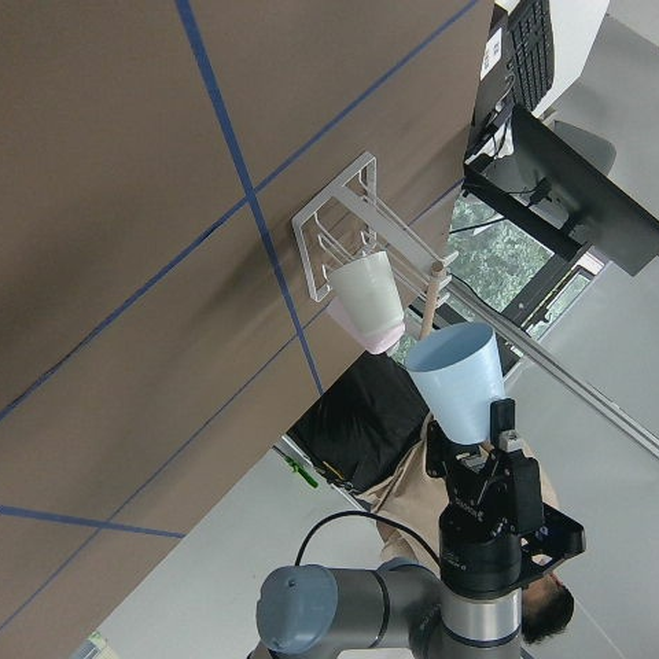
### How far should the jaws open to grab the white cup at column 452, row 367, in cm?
7.2 cm.

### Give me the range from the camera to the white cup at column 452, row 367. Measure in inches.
20.6 in.

